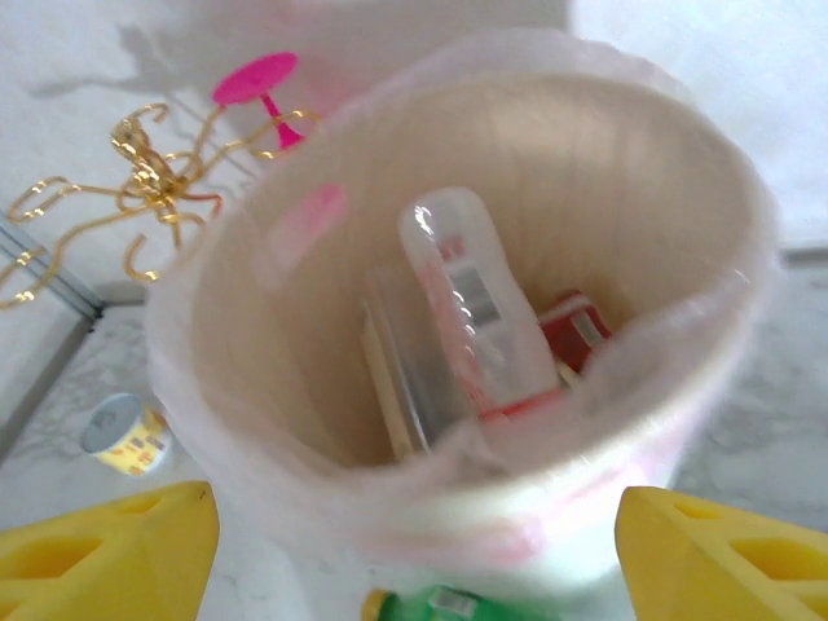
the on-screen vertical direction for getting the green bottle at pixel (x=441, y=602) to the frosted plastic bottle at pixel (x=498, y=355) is up
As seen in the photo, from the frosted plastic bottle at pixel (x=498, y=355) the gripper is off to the left.
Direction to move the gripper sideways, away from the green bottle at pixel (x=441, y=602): left.
